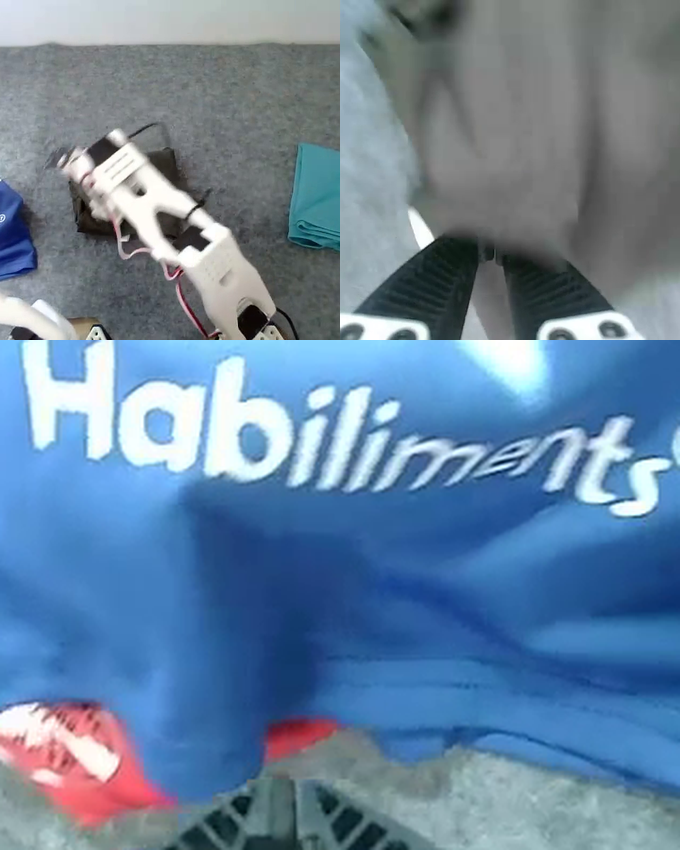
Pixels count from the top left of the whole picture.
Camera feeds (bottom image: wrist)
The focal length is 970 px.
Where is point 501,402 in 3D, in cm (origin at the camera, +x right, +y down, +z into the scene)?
(2.9, -3.5, 17.8)

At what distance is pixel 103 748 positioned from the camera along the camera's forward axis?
23.7 centimetres

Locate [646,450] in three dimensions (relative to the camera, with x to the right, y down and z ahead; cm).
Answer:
(6.2, -2.9, 19.8)

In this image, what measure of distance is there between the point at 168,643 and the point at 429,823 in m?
0.098

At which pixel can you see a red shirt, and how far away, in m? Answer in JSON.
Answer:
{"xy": [74, 756], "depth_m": 0.239}

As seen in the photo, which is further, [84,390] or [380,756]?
[380,756]

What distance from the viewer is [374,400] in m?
0.170

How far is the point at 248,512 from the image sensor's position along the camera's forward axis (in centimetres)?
17.5

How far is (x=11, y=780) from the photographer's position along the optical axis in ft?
0.882

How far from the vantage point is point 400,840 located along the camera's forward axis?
11.3 centimetres

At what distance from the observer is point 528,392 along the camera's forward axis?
7.02 inches

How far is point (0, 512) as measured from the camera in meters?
0.202

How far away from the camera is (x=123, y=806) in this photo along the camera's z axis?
24.3 cm

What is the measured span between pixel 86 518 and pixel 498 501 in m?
0.083

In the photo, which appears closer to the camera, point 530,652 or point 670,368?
point 670,368

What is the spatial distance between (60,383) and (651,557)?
122 millimetres

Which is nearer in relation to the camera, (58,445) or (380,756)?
(58,445)

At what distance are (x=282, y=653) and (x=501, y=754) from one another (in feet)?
0.215
